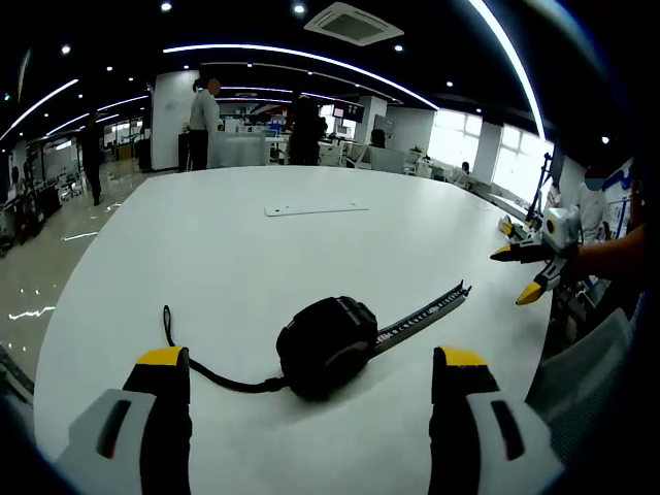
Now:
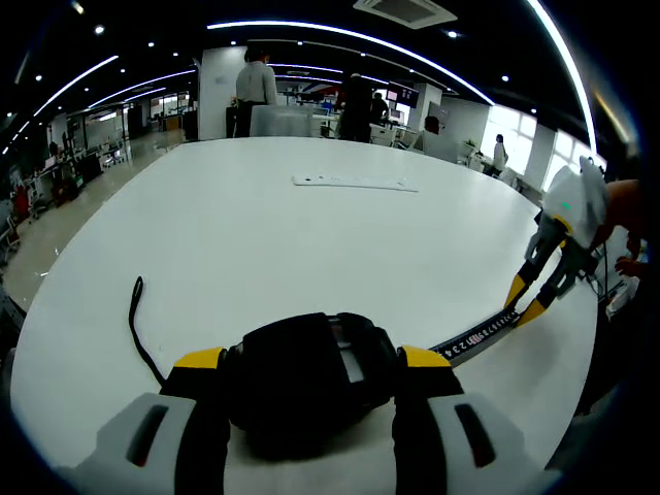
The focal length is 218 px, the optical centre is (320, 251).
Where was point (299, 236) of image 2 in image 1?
[286, 259]
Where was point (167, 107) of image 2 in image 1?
[120, 135]
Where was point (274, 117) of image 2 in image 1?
[229, 145]
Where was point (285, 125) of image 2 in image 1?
[239, 153]
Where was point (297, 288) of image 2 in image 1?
[296, 297]
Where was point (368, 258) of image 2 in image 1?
[341, 269]
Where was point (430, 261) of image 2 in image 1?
[388, 265]
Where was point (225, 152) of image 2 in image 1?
[193, 186]
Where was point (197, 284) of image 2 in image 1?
[218, 305]
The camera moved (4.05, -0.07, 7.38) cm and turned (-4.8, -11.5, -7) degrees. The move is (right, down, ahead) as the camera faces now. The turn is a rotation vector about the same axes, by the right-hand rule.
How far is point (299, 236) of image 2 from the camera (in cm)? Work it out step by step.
Same point in image 1: (286, 259)
Lens distortion: small
Without the rotation = (286, 259) rotated by (4.8, 11.5, 7) degrees = (330, 239)
Parallax in x = 330 - 299 = 31 px
Pixels from centre = 330 - 320 = 10 px
Depth = (focal length × move right - pixels from centre × move ahead) / parallax = (218 × 4.05 - 10 × 7.38) / 31 = (882.9 - 73.8) / 31 = 809.1 / 31 = 26.1 cm
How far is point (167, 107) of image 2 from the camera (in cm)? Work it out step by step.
Same point in image 1: (120, 135)
Lens distortion: too large to triangulate
Estimated depth ≈ 355.0 cm
